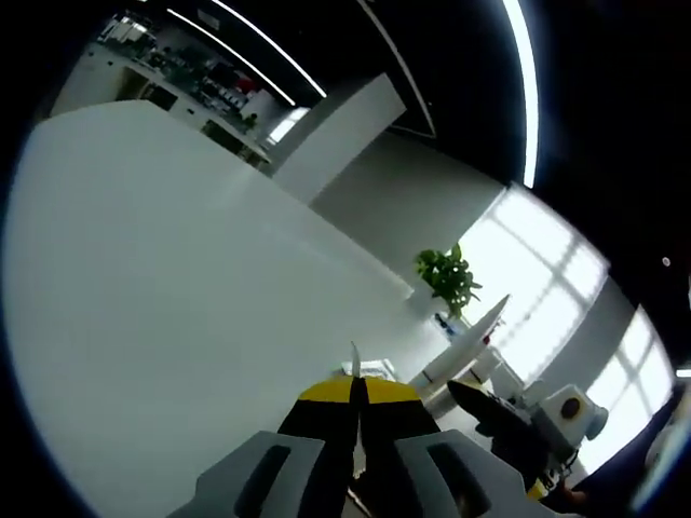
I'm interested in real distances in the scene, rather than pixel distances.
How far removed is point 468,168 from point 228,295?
3.162 metres

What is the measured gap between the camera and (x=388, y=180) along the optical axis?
3.074 metres

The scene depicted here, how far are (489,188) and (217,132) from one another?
3204 mm

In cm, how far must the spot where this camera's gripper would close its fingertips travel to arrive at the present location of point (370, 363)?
15.1

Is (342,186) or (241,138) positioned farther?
(342,186)

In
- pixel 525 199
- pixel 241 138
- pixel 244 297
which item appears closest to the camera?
pixel 244 297

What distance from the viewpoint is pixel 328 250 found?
23.87 inches

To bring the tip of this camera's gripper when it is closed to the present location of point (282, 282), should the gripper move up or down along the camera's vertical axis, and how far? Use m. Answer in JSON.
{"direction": "up", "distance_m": 0.038}

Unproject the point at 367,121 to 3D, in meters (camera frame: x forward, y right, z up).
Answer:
(2.417, 0.143, 1.886)

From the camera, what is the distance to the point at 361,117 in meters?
2.342

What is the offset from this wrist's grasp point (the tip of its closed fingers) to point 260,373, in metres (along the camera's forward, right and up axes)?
(0.011, -0.062, -0.018)

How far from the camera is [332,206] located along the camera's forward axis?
3426 mm

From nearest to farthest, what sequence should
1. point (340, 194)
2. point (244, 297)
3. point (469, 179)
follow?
point (244, 297) → point (469, 179) → point (340, 194)

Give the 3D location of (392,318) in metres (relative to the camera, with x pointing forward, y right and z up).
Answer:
(0.547, 0.089, -0.114)

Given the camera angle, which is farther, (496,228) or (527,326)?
(496,228)

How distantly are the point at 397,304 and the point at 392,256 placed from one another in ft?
6.670

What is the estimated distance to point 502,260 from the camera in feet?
7.008

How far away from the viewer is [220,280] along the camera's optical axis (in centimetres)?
17.6

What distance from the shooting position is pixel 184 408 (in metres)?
0.072

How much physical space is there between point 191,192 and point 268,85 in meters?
5.739

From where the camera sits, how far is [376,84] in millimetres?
2090

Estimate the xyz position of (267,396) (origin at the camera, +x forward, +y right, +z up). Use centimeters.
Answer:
(12.3, -5.7, -7.9)

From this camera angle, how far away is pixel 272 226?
0.406 metres

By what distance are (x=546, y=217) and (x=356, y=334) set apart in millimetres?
2845

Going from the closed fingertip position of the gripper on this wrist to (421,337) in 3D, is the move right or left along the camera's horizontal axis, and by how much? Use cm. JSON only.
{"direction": "right", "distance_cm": 18.9}

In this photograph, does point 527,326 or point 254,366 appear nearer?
point 254,366

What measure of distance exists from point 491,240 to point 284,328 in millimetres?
2632
